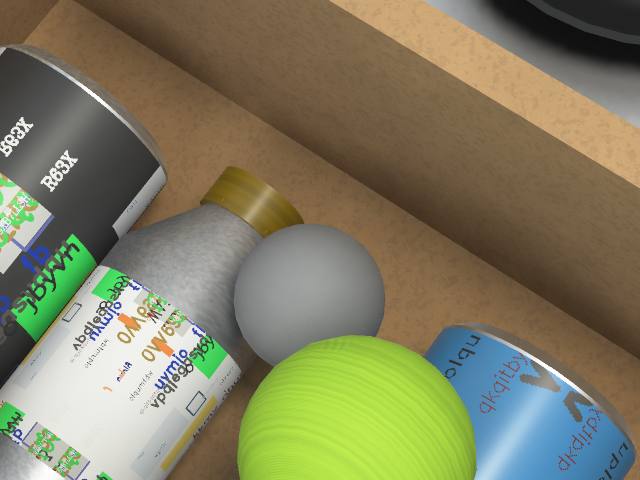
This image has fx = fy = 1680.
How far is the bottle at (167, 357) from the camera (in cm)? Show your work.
Real span ≈ 5.3 cm
Opposite edges: (80, 289), (223, 401)
Apparent span = √((223 − 80)² + (401 − 289)²) = 182 px
Distance from the camera = focal length × real span ÷ apparent span = 1680 × 5.3 ÷ 182 = 48.9 cm
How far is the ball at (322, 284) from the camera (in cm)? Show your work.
Real span ≈ 4.1 cm
Opposite edges: (235, 310), (377, 268)
Apparent span = √((377 − 235)² + (310 − 268)²) = 148 px
Distance from the camera = focal length × real span ÷ apparent span = 1680 × 4.1 ÷ 148 = 46.5 cm
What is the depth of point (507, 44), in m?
0.56
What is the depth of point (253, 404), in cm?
40.9
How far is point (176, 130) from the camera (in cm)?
55.3
